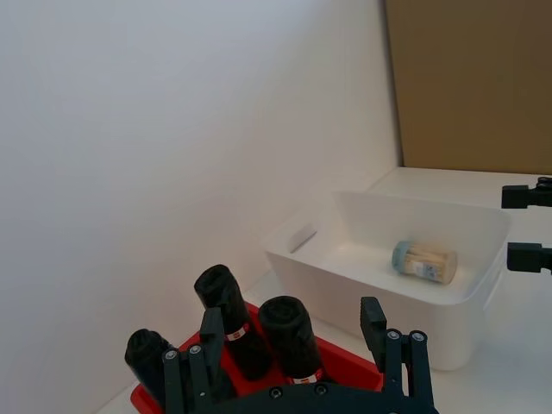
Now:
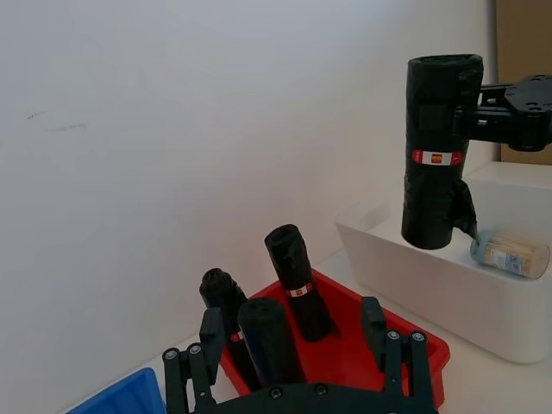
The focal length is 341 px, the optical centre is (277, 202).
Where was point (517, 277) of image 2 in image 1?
[434, 284]
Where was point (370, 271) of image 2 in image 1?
[304, 296]
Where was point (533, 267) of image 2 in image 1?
[446, 273]
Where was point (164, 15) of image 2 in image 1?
[48, 36]
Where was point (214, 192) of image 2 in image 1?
[129, 233]
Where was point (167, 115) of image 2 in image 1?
[64, 152]
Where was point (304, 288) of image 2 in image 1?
[242, 330]
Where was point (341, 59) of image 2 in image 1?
[254, 79]
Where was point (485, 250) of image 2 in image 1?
[405, 261]
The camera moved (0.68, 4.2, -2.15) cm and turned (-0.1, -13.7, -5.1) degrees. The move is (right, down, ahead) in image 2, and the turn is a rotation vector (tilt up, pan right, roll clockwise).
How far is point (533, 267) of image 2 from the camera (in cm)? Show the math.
In image 1: (446, 273)
Lens distortion: small
Corrected for the turn = (446, 273) rotated by (0.1, 13.7, 5.1) degrees = (555, 305)
Shift in y = 305 - 267 = 38 px
Pixels from centre = 305 - 202 = 103 px
Depth = (focal length * move down - pixels from centre * move ahead) / shift = (341 * 4.2 - 103 * (-2.15)) / 38 = (1432.2 - (-221.45)) / 38 = 1653.65 / 38 = 43.5 cm
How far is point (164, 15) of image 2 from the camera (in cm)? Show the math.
In image 1: (48, 36)
Lens distortion: small
Corrected for the turn = (48, 36) rotated by (0.1, 13.7, 5.1) degrees = (165, 40)
Shift in y = 40 - 15 = 25 px
Pixels from centre = 40 - 202 = -162 px
Depth = (focal length * move down - pixels from centre * move ahead) / shift = (341 * 4.2 - (-162) * (-2.15)) / 25 = (1432.2 - 348.3) / 25 = 1083.9 / 25 = 43.4 cm
